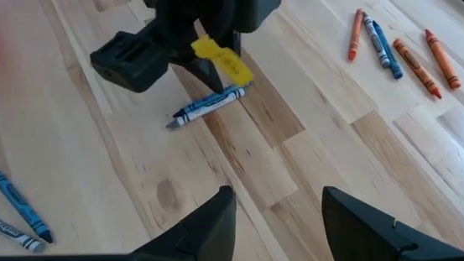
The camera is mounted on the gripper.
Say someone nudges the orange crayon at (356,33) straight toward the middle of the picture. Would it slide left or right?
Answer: left
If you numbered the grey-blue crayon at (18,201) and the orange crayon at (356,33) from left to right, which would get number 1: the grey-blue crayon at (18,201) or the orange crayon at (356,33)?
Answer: the grey-blue crayon
